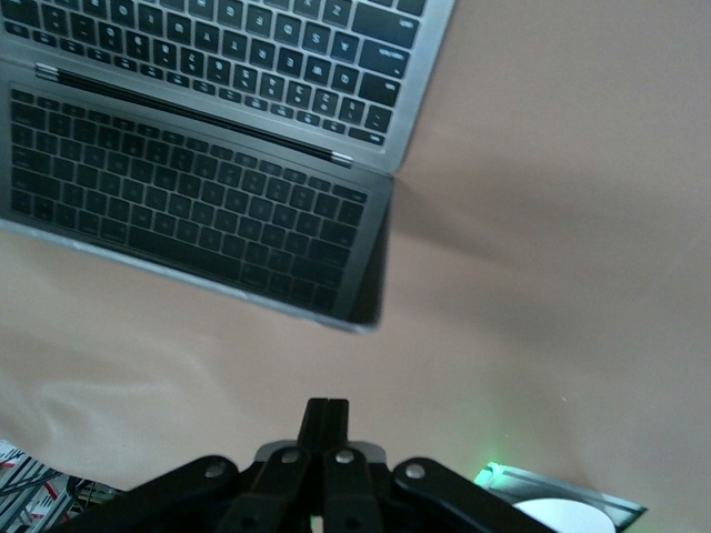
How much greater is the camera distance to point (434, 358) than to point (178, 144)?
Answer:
9.0 centimeters.
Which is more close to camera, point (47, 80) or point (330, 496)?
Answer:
Point (330, 496).
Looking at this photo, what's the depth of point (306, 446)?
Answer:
12.3 centimeters.
